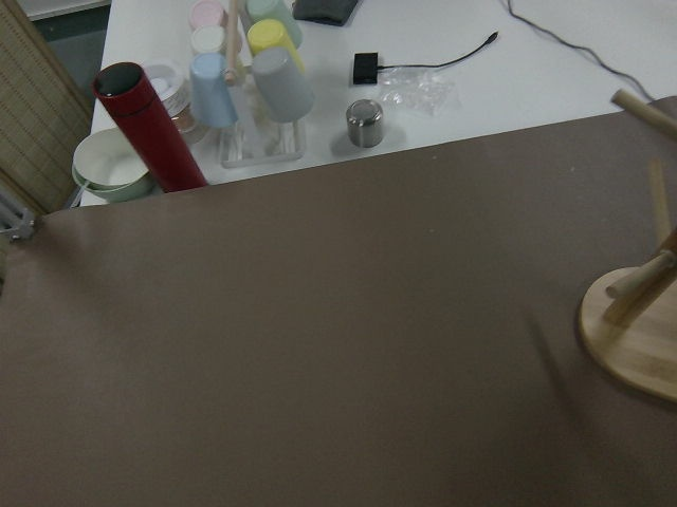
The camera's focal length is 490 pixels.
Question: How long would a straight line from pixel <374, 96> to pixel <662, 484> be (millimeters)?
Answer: ~520 mm

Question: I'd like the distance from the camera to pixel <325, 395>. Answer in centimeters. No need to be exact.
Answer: ~43 cm

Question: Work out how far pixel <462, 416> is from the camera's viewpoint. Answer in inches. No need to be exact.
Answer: ~16 in

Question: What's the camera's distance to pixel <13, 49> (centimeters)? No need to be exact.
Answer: ~102 cm

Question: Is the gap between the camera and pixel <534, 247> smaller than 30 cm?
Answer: no

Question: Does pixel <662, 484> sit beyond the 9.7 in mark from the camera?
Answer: yes

